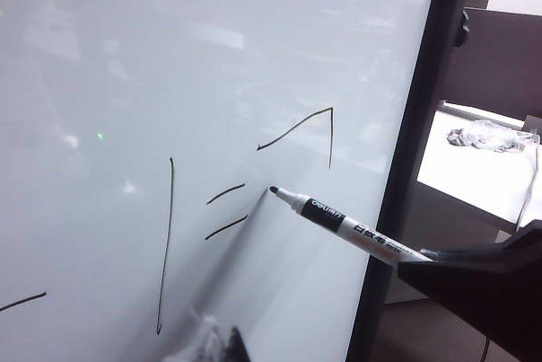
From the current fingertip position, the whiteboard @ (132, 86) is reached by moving 56 millimeters to the left, 22 millimeters up and 133 millimeters forward.
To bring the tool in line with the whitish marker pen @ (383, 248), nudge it right.
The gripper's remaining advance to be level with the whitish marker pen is 142 millimeters.
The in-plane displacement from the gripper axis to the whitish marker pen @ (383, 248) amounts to 85 millimeters to the right and 85 millimeters down.
